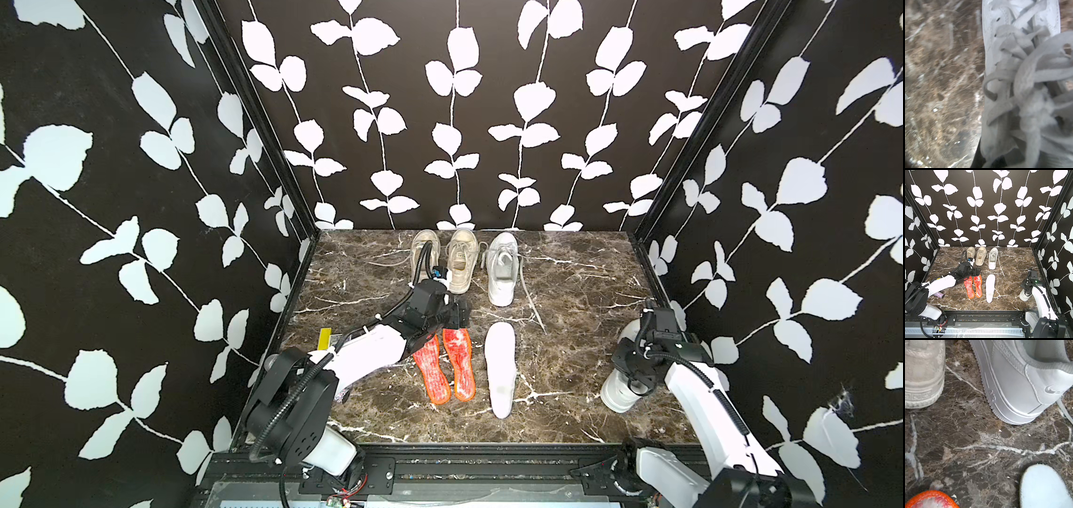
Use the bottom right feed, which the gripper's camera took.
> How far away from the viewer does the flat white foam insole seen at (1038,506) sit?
about 9.1 inches
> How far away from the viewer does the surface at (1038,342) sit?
about 10.2 inches
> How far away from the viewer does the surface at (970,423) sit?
about 9.8 inches
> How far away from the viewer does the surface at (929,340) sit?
about 6.3 inches
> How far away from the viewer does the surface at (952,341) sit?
about 11.2 inches
